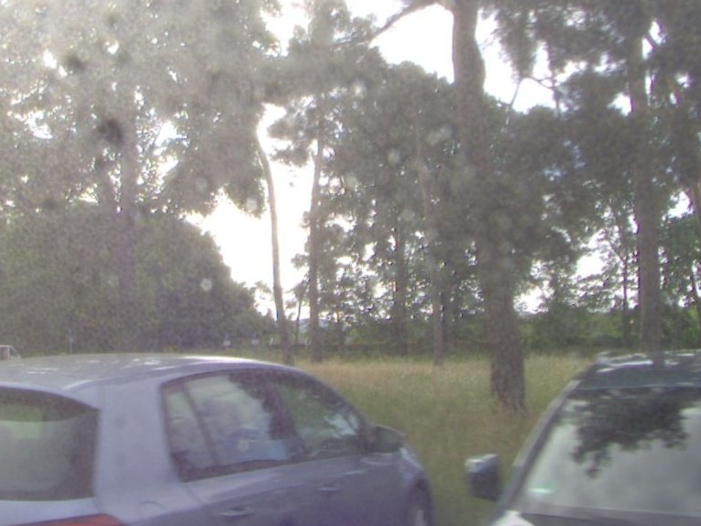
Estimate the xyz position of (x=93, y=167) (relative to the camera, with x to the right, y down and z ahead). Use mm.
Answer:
(-6358, -2291, 21823)

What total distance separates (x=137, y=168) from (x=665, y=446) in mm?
19726

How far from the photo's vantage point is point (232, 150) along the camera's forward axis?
26.5ft

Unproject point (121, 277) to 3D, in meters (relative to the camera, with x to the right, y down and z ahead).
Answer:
(-5.71, 0.30, 21.94)

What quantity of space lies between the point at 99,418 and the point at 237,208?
67.5 ft

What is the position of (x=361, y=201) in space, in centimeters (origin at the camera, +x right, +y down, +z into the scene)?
(48, -343, 5365)

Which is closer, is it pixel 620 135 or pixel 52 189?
pixel 620 135

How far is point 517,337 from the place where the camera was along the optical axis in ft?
42.5

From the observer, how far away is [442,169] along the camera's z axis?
52.5 metres

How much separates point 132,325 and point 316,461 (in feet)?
60.2

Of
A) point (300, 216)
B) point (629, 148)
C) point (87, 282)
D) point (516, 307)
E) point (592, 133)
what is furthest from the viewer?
point (300, 216)

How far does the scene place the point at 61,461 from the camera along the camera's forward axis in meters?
3.30

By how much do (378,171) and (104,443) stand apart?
52.1m

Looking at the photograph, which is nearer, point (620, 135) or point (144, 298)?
point (620, 135)

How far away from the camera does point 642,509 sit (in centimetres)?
396

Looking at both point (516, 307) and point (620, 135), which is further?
point (516, 307)

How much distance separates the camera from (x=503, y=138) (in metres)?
8.25

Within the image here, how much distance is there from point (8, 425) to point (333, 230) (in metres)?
52.9

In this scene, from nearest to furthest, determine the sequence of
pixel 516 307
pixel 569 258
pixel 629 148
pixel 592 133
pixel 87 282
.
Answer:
1. pixel 592 133
2. pixel 629 148
3. pixel 569 258
4. pixel 516 307
5. pixel 87 282

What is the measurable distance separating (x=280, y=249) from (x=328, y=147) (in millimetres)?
30922

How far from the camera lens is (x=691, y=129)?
10456mm

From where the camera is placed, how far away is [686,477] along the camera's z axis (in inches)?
159

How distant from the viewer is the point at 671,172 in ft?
37.2
